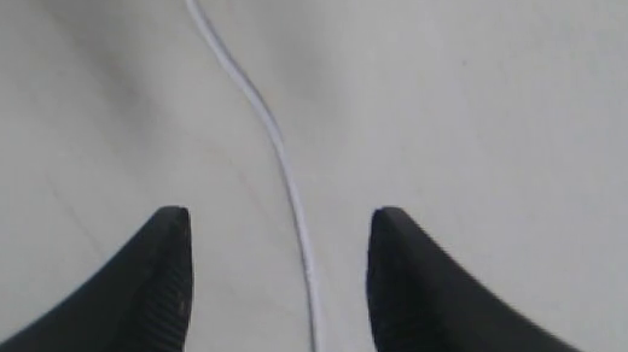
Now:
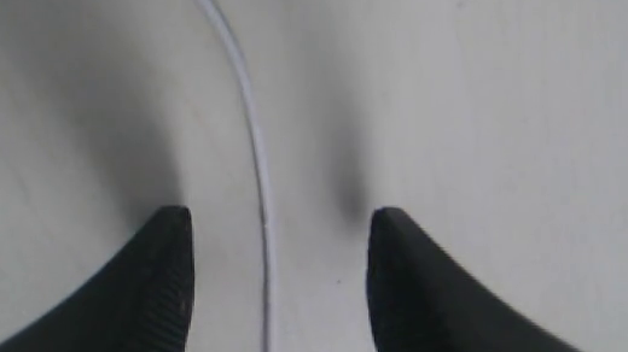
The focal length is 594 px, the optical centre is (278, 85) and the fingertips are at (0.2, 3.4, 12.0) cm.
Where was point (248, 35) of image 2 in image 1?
[279, 105]
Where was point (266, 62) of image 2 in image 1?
[296, 126]
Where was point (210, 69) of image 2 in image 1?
[249, 136]
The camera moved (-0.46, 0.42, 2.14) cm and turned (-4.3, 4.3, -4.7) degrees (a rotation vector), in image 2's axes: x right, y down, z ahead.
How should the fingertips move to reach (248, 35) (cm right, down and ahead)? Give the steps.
Match in image 1: (279, 105)
Lens distortion: small
Corrected for the turn = (279, 105) rotated by (4.3, -4.3, 4.7) degrees = (235, 59)
Disparity in y = 59 − 35 = 24 px
Pixels from centre = 59 − 85 = -26 px
Depth = (focal length × move down − pixels from centre × move ahead) ÷ disparity = (594 × 0.42 − (-26) × 2.14) ÷ 24 = (249.48 − (-55.64)) ÷ 24 = 305.12 ÷ 24 = 12.7 cm
Right of the camera = (x − centre x) × depth ÷ focal length = (248 − 278) × 12.7 ÷ 594 = -0.6 cm
Down from the camera = (y − centre y) × depth ÷ focal length = (35 − 85) × 12.7 ÷ 594 = -1.1 cm
From the fingertips = (right, down, depth) − fingertips = (-0.6, -1.1, 12.7) − (0.2, 3.4, 12.0) = (-0.8, -4.5, 0.7) cm
Between the fingers? no
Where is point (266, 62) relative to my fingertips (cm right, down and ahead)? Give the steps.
Match in image 1: (296, 126)
Lens distortion: small
Corrected for the turn = (296, 126) rotated by (4.3, -4.3, 4.7) degrees = (250, 81)
Disparity in y = 81 − 62 = 19 px
Pixels from centre = 81 − 85 = -4 px
Depth = (focal length × move down − pixels from centre × move ahead) ÷ disparity = (594 × 0.42 − (-4) × 2.14) ÷ 19 = (249.48 − (-8.56)) ÷ 19 = 258.04 ÷ 19 = 13.6 cm
Right of the camera = (x − centre x) × depth ÷ focal length = (266 − 278) × 13.6 ÷ 594 = -0.3 cm
Down from the camera = (y − centre y) × depth ÷ focal length = (62 − 85) × 13.6 ÷ 594 = -0.5 cm
From the fingertips = (right, down, depth) − fingertips = (-0.3, -0.5, 13.6) − (0.2, 3.4, 12.0) = (-0.5, -3.9, 1.6) cm
Between the fingers? no
